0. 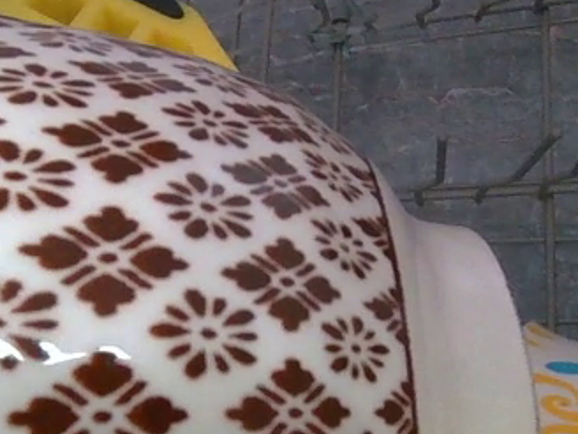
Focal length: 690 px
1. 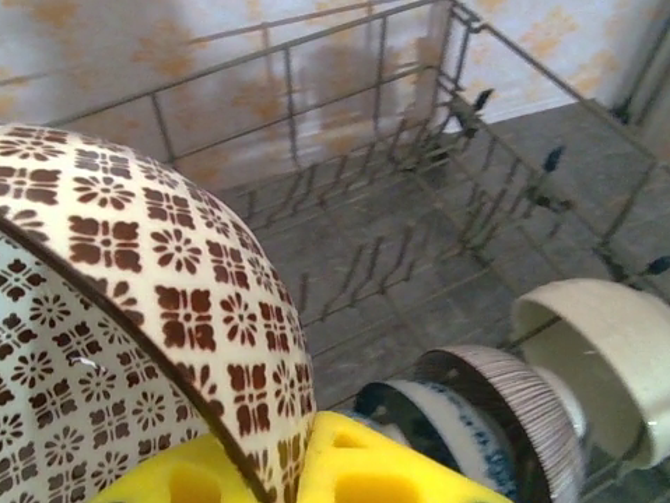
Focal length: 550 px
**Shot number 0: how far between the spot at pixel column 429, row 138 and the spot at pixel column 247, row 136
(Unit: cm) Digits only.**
34.8

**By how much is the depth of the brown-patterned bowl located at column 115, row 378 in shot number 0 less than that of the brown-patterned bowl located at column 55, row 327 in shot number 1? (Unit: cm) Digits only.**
8.4

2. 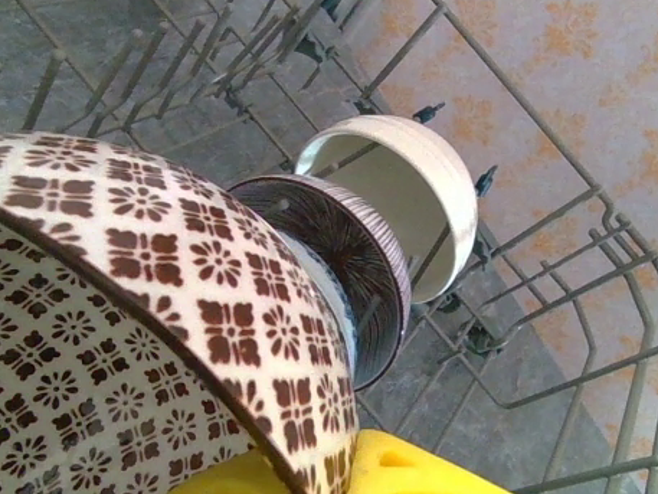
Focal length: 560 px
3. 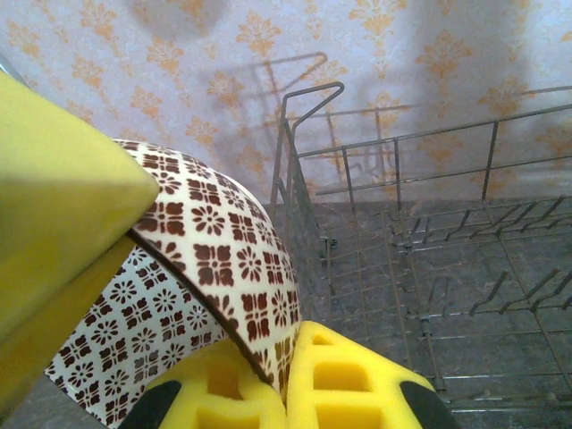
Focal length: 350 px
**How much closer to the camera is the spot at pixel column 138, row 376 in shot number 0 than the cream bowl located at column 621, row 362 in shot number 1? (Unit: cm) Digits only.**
23.6

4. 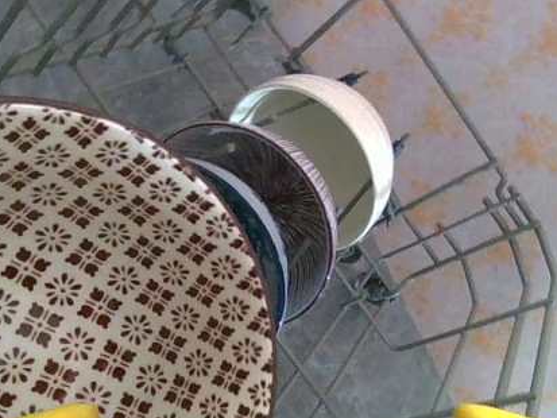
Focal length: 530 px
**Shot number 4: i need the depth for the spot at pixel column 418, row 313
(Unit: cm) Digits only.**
56.2

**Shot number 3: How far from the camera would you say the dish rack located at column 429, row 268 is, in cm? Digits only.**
46.1

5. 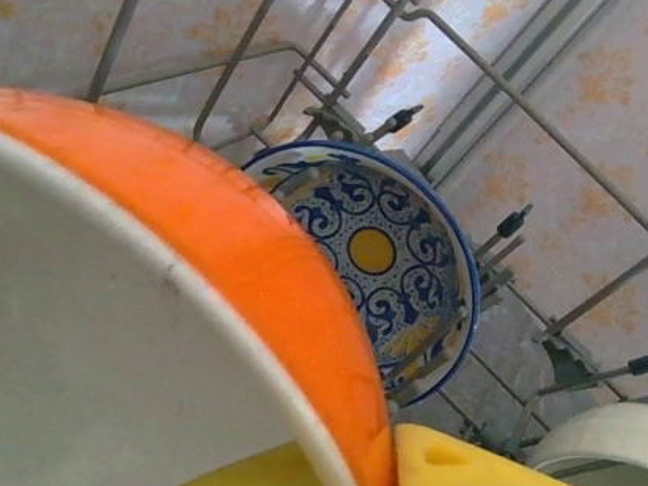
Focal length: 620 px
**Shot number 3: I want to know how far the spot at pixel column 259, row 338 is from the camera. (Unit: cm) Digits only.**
6.3

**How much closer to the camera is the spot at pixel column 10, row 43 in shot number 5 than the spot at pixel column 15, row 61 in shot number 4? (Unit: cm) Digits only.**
7.3

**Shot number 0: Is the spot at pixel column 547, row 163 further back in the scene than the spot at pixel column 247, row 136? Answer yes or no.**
yes

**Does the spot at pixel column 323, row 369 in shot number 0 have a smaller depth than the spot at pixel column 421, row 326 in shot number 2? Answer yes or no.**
yes

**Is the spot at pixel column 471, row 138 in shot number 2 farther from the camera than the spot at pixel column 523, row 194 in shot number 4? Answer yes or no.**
yes

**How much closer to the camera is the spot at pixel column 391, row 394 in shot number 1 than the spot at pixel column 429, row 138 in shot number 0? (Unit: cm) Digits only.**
11.1

